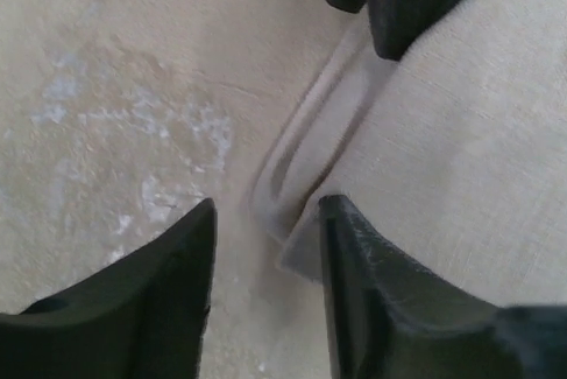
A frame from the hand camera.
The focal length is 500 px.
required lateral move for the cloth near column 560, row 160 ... Right.
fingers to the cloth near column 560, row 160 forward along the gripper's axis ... 2.1 cm.
